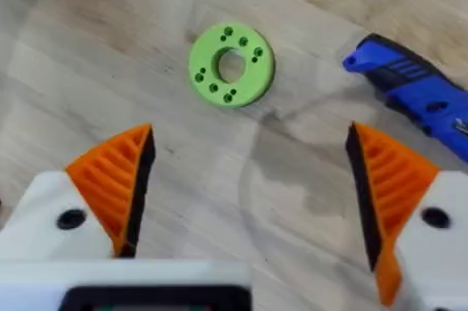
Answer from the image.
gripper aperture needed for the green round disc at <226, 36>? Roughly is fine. 4 in
